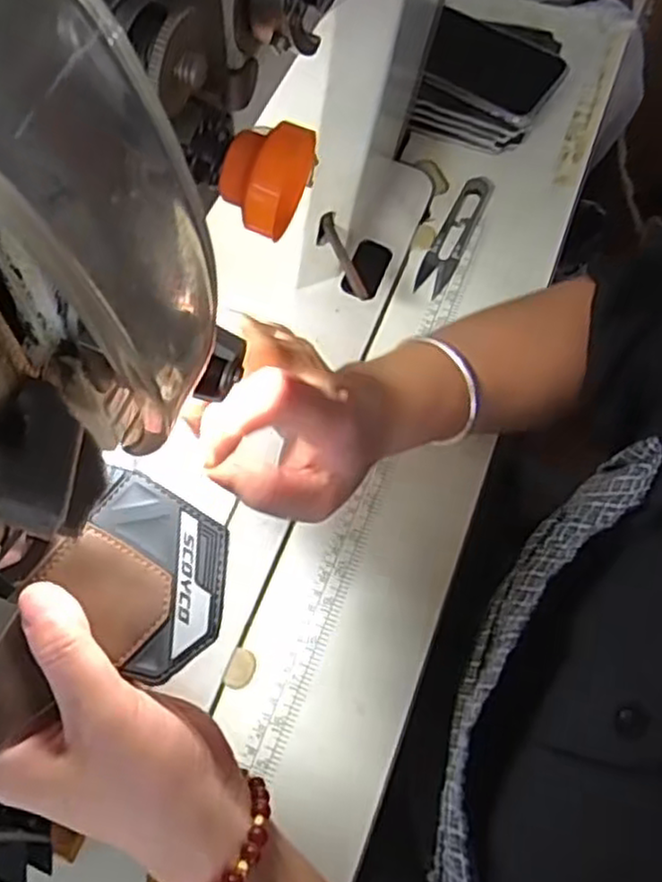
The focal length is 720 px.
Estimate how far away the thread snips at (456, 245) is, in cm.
57.5
